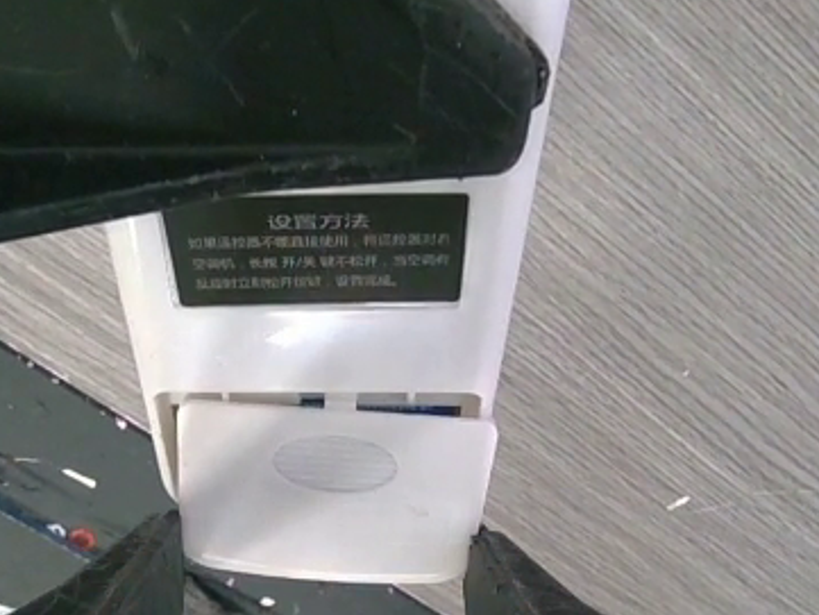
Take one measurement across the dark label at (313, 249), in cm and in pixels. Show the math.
True span: about 3.7 cm
Edge pixels: (171, 251), (464, 247)
Span in pixels = sqrt((464 - 171)^2 + (251 - 247)^2) = 293 px
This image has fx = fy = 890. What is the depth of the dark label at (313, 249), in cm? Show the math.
Depth = focal length * true span / span in pixels = 890 * 3.7 / 293 = 11.2 cm
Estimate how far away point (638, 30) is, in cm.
24.3
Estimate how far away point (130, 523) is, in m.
0.336
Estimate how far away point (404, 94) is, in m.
0.085
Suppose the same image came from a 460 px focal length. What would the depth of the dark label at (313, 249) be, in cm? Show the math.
Depth = focal length * true span / span in pixels = 460 * 3.7 / 293 = 5.8 cm
